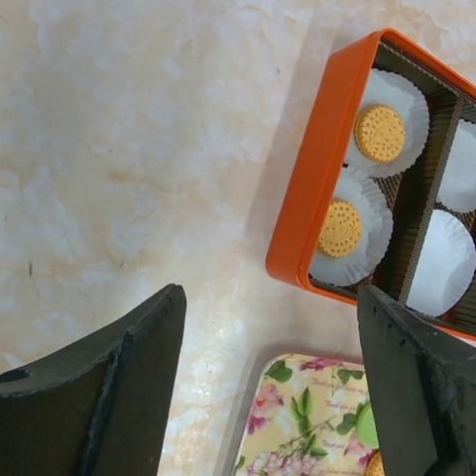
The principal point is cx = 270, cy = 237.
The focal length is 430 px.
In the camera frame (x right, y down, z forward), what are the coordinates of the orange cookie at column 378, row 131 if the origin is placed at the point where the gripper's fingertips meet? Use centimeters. (9.2, -11.0, 21.5)
